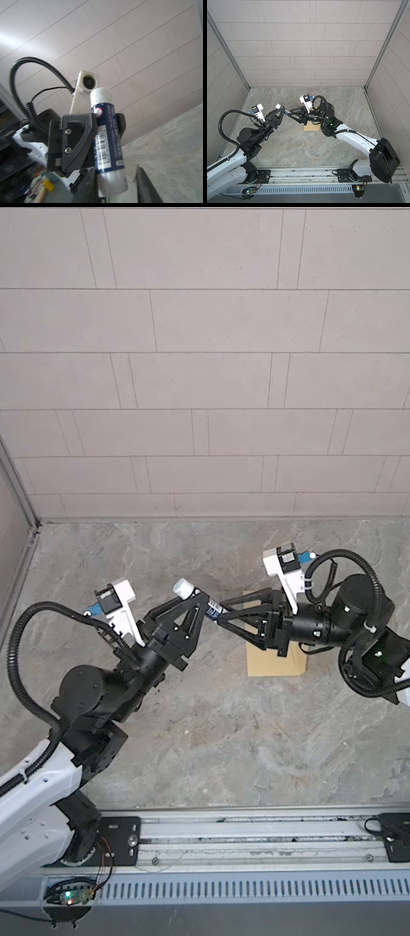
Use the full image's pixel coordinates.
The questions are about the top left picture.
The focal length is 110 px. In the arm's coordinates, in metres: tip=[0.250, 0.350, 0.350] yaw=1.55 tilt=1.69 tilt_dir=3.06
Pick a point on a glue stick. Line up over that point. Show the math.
Glue stick: at (108, 140)
Going straight down, the gripper lands at: (115, 174)
Offset right in the image ≈ 0.005 m (measured parallel to the ground, though from here the point appears left of the landing spot)
Offset up in the image ≈ 0.013 m
Image right, in the arm's axes = (cos(yaw), sin(yaw)) = (cos(1.55), sin(1.55)) = (0.021, 1.000)
Image up, in the arm's axes = (-sin(yaw), cos(yaw)) = (-1.000, 0.021)
Move = offset right × image right + offset up × image up = 0.005 × (0.021, 1.000) + 0.013 × (-1.000, 0.021) = (-0.013, 0.005) m
Goal = tip + move = (0.250, 0.350) + (-0.013, 0.005) = (0.237, 0.355) m
Distance to move = √((-0.013)² + 0.005²) = 0.014 m
Lined up already (within 0.02 m)? 0.014 < 0.02, so yes
